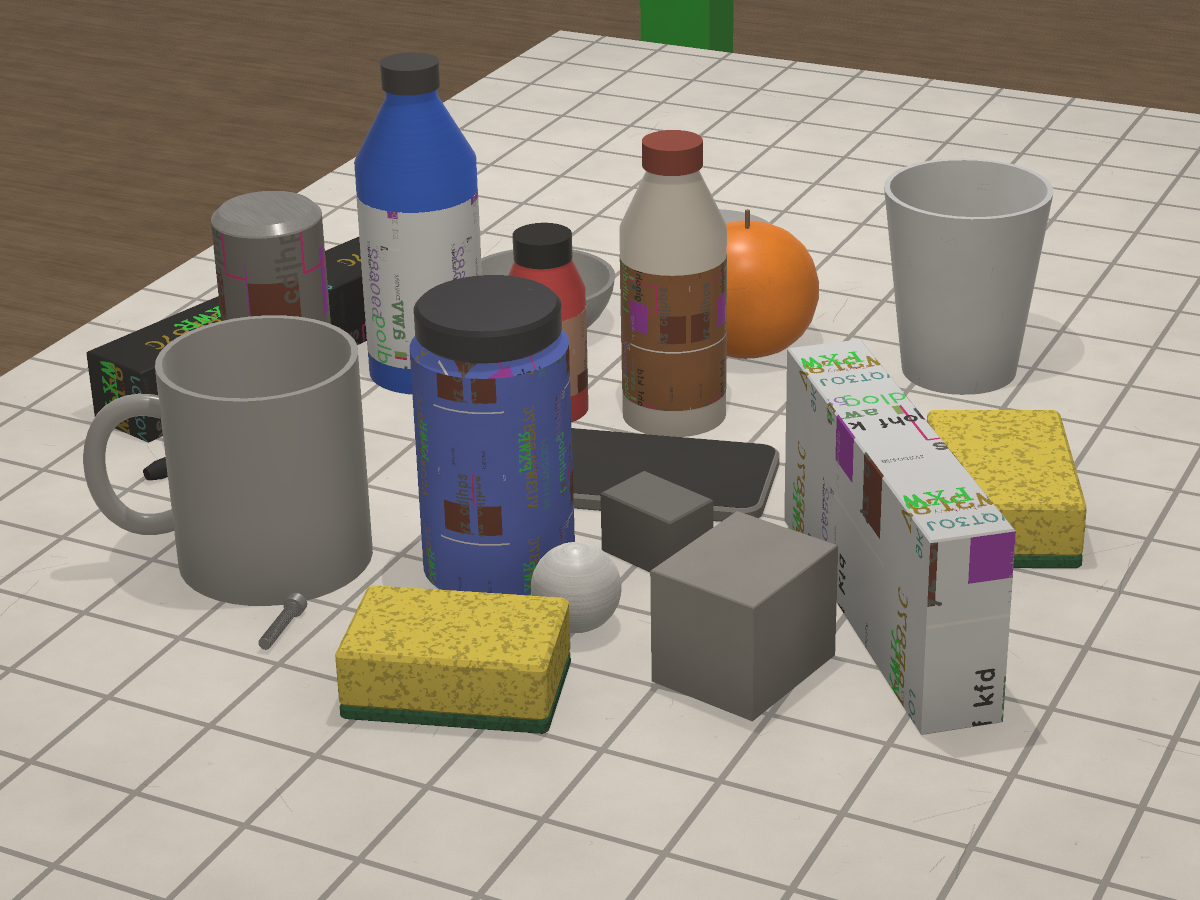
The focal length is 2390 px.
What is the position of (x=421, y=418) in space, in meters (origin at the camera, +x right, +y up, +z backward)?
(-0.078, 0.014, -1.044)

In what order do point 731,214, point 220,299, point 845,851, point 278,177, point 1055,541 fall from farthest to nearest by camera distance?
point 278,177
point 731,214
point 220,299
point 1055,541
point 845,851

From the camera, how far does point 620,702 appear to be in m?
1.004

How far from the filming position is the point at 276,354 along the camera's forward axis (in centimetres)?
111.8

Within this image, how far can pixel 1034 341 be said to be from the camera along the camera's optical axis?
1.312m

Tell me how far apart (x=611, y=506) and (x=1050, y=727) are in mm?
233

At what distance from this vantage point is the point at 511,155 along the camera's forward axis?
1588 millimetres

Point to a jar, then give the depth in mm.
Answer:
(491, 431), 1028 mm

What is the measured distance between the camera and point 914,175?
126.5 cm

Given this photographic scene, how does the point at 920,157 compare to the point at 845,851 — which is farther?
the point at 920,157

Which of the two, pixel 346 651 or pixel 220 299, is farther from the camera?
pixel 220 299

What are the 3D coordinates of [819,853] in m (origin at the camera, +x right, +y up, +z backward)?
(0.083, -0.153, -0.909)

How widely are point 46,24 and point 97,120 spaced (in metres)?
0.597

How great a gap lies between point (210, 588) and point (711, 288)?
0.292 metres

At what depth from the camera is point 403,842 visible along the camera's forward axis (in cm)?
92.1

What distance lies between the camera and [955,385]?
1253 mm

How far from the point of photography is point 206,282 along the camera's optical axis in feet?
4.623

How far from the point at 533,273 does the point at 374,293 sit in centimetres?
10.0

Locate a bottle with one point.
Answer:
(411, 210)
